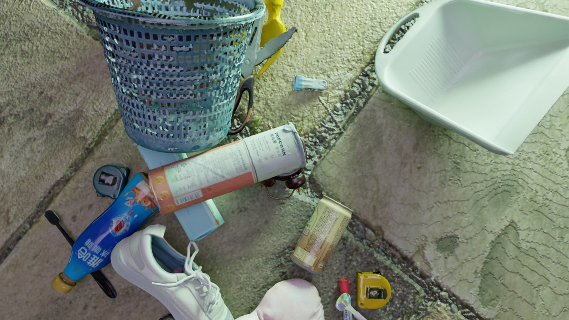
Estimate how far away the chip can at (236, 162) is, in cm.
58.6
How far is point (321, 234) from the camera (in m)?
0.626
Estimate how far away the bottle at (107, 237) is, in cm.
64.6
